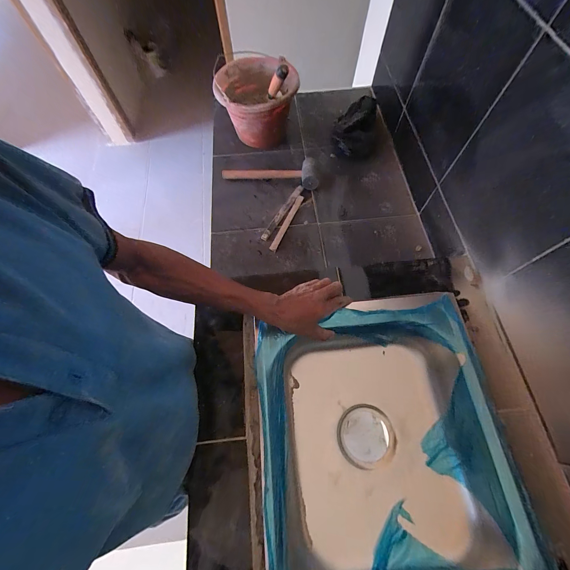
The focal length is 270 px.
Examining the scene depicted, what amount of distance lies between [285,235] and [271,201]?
0.443 feet

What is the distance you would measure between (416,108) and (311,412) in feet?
3.529

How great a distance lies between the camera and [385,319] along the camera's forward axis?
1.705 ft

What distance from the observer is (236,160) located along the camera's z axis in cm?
87.2

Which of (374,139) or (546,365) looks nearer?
(546,365)

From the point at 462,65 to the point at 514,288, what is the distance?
74.9cm

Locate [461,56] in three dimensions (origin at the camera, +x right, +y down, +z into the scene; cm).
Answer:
(51.6, -66.6, 78.0)

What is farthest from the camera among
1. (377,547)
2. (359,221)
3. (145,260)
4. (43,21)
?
(43,21)

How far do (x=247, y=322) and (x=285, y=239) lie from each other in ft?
1.000

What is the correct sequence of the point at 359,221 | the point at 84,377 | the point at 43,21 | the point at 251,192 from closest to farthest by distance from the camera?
the point at 84,377 < the point at 359,221 < the point at 251,192 < the point at 43,21

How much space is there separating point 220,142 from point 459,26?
2.590 feet

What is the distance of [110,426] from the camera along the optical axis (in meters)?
0.204

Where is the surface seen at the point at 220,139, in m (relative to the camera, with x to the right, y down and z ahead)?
(-0.248, -0.560, 1.022)

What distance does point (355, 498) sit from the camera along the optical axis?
1.626 feet

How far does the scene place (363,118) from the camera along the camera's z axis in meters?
0.865

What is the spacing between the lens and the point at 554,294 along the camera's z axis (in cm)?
43.5

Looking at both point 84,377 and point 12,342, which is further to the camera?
point 84,377

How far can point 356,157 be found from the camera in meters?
0.892

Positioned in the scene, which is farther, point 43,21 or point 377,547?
point 43,21

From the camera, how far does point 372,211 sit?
0.885 meters

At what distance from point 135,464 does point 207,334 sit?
0.284 m

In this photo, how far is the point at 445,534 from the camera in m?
0.457

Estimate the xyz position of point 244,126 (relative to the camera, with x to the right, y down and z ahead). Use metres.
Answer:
(-0.128, -0.495, 0.833)
